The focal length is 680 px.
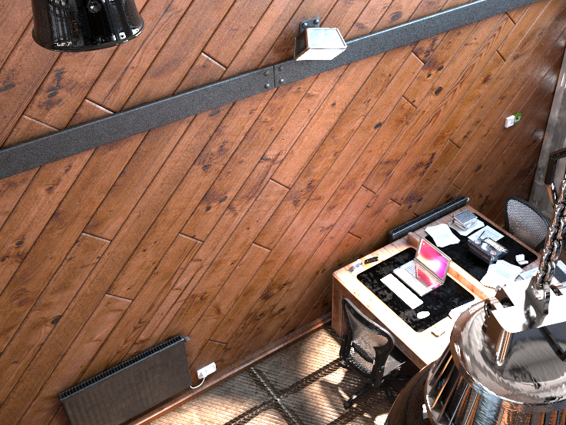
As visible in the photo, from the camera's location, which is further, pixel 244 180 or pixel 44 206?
pixel 244 180

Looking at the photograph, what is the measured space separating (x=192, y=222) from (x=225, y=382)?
1.84m

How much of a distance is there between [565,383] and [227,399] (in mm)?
5391

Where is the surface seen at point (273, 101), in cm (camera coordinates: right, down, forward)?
(-7, -79, 487)

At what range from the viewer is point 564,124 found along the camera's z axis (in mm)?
6998

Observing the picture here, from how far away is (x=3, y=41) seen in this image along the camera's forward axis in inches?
144

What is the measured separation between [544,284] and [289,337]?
5.67 m

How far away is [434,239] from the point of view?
6436 mm

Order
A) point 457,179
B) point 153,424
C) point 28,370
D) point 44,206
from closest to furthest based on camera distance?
point 44,206 → point 28,370 → point 153,424 → point 457,179

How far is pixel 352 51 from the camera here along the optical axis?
4.98 meters

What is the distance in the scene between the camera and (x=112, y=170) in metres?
4.44

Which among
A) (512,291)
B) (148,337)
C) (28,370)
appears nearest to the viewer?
(512,291)

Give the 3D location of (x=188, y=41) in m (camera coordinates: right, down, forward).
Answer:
(-0.58, -1.06, 4.25)

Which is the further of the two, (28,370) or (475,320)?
(28,370)

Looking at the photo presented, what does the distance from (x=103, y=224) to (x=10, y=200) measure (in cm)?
65

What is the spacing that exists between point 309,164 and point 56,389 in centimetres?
255

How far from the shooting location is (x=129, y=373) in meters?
5.37

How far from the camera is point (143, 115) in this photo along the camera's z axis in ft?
14.1

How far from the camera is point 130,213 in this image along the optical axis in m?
4.70

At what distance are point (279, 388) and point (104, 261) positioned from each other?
2147 millimetres

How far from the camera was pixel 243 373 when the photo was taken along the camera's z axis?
245 inches

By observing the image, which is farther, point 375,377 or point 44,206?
point 375,377

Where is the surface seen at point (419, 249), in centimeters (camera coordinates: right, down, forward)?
(124, 34, 612)
